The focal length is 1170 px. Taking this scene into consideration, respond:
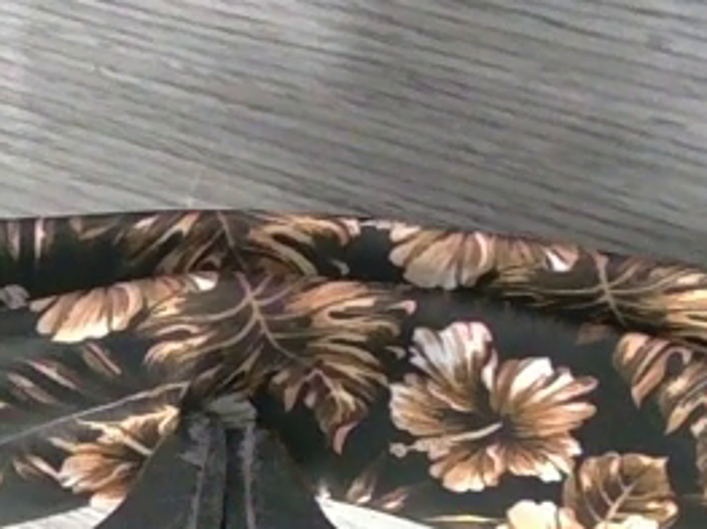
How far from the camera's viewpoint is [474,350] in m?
0.140

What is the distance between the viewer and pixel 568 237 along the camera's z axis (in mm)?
146

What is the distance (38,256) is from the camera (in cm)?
13.5

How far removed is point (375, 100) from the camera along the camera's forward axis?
14.7cm

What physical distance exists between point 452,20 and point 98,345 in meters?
0.056

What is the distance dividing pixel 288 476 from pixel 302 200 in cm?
4.7

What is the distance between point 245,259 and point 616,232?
0.045 m

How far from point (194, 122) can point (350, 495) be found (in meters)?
0.054

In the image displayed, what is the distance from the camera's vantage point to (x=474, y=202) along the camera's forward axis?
0.488ft

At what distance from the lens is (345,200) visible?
15.5 centimetres

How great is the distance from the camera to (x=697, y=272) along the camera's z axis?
137mm

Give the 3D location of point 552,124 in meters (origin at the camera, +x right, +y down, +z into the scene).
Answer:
(0.023, -0.016, 0.140)

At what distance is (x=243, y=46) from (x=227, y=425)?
49mm

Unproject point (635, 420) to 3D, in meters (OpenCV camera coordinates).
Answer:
(0.032, 0.018, 0.138)

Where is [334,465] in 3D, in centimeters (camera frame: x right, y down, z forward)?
(-0.3, 2.5, 14.6)

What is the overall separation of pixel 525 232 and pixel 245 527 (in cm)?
6.0

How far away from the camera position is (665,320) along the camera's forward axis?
138mm

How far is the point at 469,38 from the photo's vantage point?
14.0 cm
